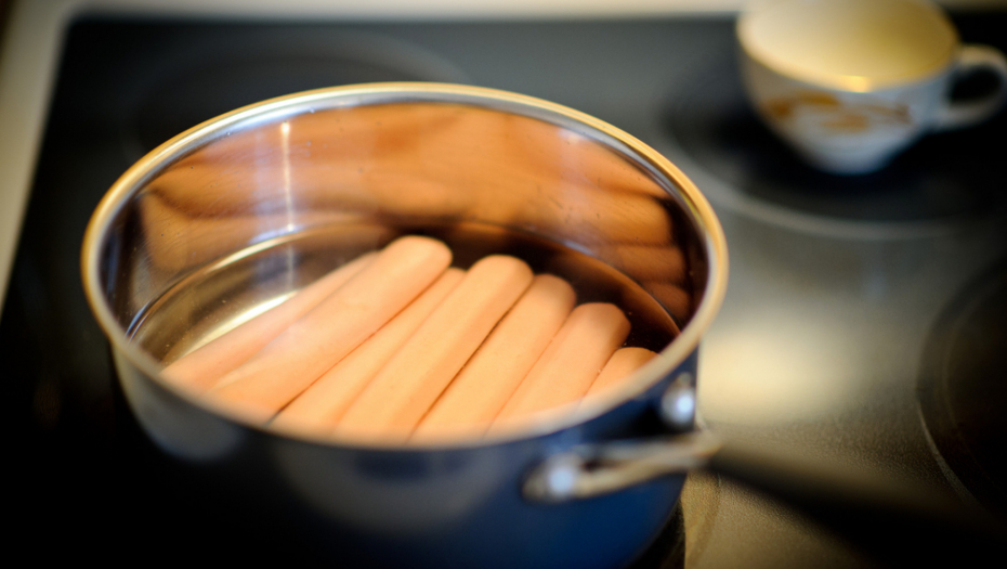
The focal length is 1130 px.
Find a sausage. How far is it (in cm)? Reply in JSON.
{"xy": [334, 328], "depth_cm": 33.4}
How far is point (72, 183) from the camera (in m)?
0.418
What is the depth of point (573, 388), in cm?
31.4
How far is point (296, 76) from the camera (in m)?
0.483
